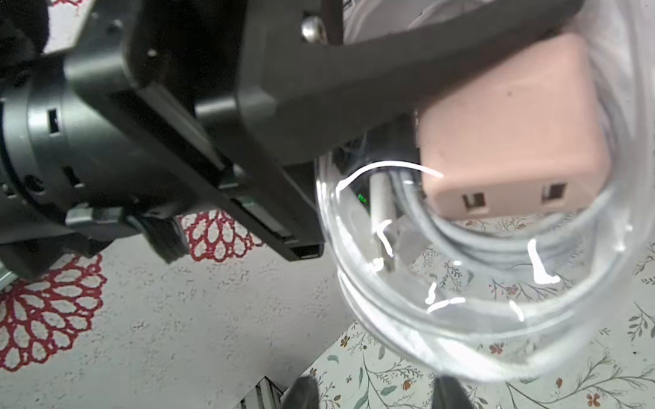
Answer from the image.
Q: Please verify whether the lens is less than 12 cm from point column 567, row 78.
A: yes
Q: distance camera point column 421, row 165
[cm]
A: 9 cm or so.
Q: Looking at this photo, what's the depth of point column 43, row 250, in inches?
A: Roughly 6 in.
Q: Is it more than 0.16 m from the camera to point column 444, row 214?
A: no
